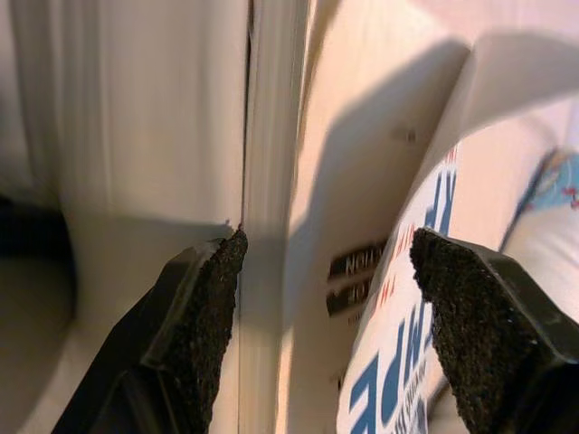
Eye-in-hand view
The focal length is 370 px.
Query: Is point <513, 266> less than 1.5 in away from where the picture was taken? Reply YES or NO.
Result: NO
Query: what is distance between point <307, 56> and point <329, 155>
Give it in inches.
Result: ~1.1 in
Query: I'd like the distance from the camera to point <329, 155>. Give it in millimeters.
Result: ~108 mm
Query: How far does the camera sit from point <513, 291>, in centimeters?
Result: ~6.9 cm
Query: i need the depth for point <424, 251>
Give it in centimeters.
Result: ~10.0 cm
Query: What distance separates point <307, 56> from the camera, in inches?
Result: ~3.5 in
